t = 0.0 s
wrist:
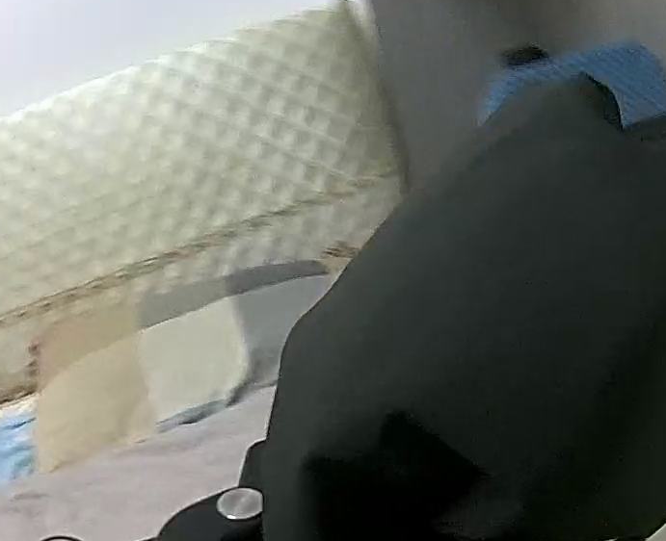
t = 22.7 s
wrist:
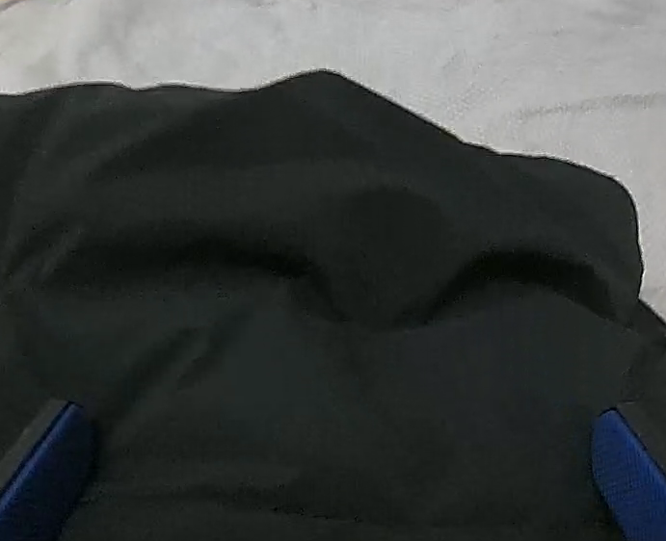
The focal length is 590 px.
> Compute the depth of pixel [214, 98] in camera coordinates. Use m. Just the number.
0.164
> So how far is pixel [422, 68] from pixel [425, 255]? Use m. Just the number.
0.394
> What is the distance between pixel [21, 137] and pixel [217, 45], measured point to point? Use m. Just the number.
0.462
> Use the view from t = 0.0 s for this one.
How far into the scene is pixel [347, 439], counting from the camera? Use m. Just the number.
0.082
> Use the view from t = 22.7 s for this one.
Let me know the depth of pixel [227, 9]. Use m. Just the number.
0.648
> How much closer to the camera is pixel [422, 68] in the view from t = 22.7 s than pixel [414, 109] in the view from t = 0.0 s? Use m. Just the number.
0.658
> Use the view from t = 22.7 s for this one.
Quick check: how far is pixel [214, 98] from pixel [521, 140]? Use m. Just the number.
0.294
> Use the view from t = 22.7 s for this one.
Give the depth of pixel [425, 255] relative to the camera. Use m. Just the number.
0.146
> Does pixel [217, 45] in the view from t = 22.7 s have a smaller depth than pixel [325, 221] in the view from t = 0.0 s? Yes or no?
Yes
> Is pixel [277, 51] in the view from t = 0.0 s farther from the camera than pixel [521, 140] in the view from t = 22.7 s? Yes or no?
Yes
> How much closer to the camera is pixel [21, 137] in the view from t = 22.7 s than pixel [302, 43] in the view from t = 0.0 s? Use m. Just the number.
0.881
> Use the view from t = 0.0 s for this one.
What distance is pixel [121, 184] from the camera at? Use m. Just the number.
1.036
